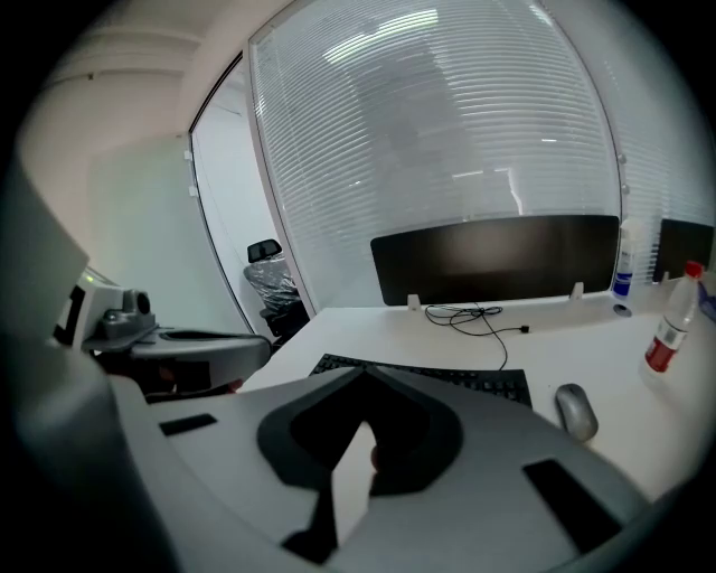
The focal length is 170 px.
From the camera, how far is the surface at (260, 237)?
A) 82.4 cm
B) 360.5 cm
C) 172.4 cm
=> C) 172.4 cm
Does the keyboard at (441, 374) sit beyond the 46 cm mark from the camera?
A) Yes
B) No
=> B) No
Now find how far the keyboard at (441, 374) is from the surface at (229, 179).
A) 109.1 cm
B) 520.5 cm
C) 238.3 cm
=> C) 238.3 cm
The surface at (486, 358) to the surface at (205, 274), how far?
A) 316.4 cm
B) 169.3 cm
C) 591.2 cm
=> B) 169.3 cm
